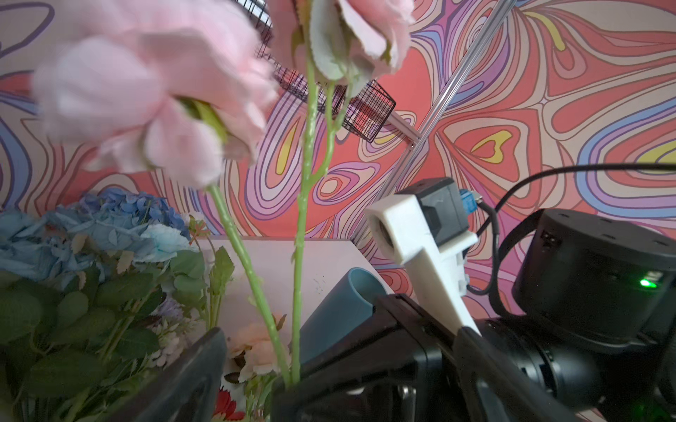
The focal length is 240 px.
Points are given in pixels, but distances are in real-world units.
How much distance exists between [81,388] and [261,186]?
0.457 m

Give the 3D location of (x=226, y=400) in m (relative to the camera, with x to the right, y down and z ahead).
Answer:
(-0.131, 0.207, 0.269)

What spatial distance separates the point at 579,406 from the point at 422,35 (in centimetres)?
76.2

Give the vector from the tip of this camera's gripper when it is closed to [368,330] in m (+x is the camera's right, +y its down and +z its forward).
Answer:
(0.017, 0.019, 0.049)

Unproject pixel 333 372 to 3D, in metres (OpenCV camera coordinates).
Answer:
(-0.003, 0.081, 0.123)

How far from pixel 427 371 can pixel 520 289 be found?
0.088 metres

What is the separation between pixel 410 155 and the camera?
0.880m

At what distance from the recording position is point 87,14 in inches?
2.51

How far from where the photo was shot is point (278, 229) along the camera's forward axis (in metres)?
0.728

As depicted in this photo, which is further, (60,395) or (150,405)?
(60,395)

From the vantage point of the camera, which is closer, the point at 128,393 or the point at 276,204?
the point at 128,393

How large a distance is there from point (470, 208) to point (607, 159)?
27.42 inches

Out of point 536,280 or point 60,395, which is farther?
point 60,395

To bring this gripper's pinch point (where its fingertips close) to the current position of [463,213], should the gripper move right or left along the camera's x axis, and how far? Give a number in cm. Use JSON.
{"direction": "right", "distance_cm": 6.6}

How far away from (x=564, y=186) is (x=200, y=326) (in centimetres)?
83.6

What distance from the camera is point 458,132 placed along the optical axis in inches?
31.24

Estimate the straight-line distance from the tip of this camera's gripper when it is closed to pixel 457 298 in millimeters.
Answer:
67

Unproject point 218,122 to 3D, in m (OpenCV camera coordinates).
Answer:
(-0.041, -0.027, 0.080)

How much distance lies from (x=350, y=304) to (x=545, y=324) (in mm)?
210

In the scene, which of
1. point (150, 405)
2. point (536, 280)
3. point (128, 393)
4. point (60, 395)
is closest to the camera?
point (150, 405)

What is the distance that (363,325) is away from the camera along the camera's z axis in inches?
5.83

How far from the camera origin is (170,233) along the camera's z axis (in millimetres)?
329

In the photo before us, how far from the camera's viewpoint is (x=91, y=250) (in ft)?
0.838

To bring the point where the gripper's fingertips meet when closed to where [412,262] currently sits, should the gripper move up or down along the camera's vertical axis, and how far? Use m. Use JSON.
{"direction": "up", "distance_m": 0.022}

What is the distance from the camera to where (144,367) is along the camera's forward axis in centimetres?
25.6

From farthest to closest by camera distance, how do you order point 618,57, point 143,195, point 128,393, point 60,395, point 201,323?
point 618,57 > point 143,195 > point 201,323 > point 128,393 > point 60,395

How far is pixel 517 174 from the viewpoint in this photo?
66.7cm
